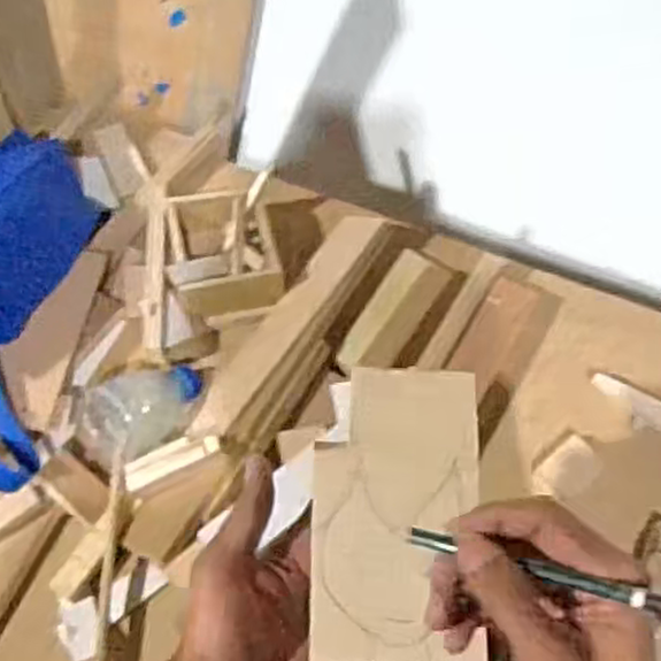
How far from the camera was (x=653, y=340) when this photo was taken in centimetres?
78.3

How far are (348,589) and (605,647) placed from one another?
0.454 ft

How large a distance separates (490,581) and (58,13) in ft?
3.83

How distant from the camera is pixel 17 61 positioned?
2.683 ft

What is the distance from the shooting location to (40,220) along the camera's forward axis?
0.74 meters

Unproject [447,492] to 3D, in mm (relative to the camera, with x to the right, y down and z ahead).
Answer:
(62, 88, 463)

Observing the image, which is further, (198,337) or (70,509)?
(198,337)

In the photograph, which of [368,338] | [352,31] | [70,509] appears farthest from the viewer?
[352,31]

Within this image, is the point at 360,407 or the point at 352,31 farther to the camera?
the point at 352,31

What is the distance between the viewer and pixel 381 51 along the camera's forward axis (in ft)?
3.86

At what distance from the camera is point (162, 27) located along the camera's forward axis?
122.1cm

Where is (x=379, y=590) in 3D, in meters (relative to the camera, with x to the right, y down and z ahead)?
(0.025, 0.137, 0.448)

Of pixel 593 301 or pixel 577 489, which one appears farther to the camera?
pixel 593 301

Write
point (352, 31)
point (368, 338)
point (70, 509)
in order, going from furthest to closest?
point (352, 31) > point (368, 338) > point (70, 509)

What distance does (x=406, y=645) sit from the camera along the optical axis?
1.444ft

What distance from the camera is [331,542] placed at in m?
0.45

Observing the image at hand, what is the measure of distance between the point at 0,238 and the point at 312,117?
0.63 metres

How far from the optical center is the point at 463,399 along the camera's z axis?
0.47 m

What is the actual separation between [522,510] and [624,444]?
0.38 m

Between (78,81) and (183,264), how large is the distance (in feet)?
2.22

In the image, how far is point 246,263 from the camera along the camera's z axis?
0.78 meters

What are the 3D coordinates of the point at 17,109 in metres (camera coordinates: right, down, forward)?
(-0.318, -0.224, 0.840)

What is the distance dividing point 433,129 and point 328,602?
0.91 meters
